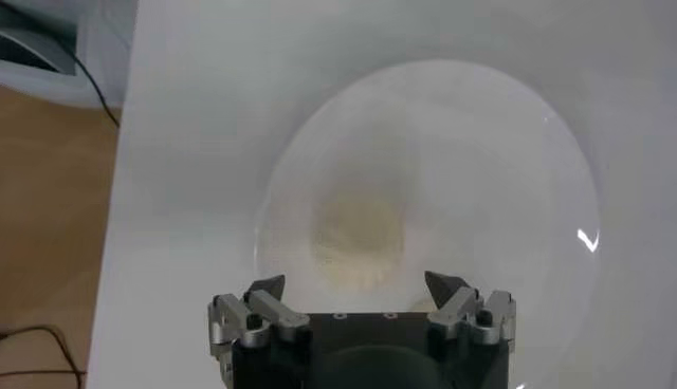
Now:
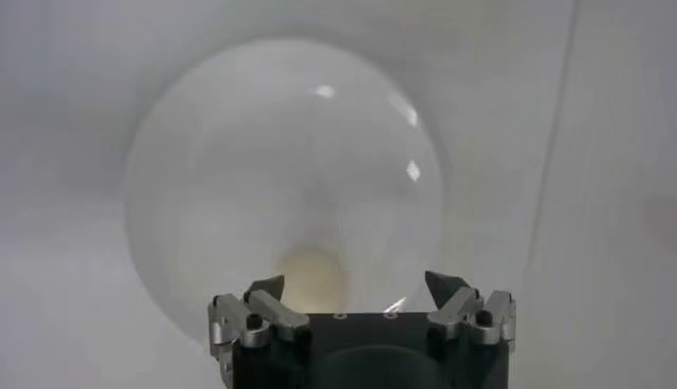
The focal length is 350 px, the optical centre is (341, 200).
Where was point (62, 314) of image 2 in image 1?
[184, 364]
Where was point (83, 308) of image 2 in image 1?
[204, 358]
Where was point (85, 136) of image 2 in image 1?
[214, 172]
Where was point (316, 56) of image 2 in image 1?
[467, 78]
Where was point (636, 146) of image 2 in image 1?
out of view
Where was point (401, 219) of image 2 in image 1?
[546, 265]
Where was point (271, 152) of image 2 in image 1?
[407, 188]
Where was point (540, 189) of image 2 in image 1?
out of view
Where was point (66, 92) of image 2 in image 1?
[198, 124]
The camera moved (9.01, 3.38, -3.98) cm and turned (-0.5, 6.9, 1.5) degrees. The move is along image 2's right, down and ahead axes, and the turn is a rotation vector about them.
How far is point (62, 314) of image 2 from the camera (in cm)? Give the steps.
In image 1: (184, 364)
Lens distortion: small
Corrected for the turn = (184, 364) rotated by (0.5, -6.9, -1.5) degrees = (136, 376)
Disparity in x = 136 − 62 = 74 px
Pixels from centre = 136 − 341 = -205 px
Depth = (focal length × move right − pixels from centre × move ahead) / disparity = (350 × 9.01 − (-205) × (-3.98)) / 74 = (3153.5 − 815.9) / 74 = 2337.6 / 74 = 31.6 cm
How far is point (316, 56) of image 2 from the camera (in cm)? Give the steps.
In image 1: (467, 78)
Lens distortion: small
Corrected for the turn = (467, 78) rotated by (0.5, -6.9, -1.5) degrees = (418, 76)
Disparity in x = 418 − 316 = 102 px
Pixels from centre = 418 − 341 = 77 px
Depth = (focal length × move right − pixels from centre × move ahead) / disparity = (350 × 9.01 − 77 × (-3.98)) / 102 = (3153.5 − (-306.46)) / 102 = 3459.96 / 102 = 33.9 cm
